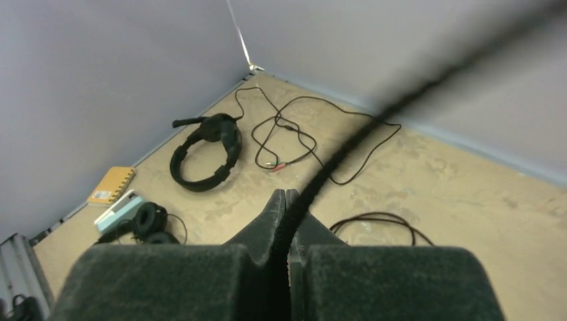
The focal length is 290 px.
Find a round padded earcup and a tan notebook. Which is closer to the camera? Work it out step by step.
Round padded earcup: pixel (162, 237), depth ≈ 52.5 cm
Tan notebook: pixel (115, 182), depth ≈ 68.5 cm
Compare the depths: 52.5 < 68.5
Closer: round padded earcup
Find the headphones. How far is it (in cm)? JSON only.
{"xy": [217, 130], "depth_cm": 68.7}
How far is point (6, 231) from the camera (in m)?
0.633
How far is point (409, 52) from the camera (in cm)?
52.9
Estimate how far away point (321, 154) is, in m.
0.625
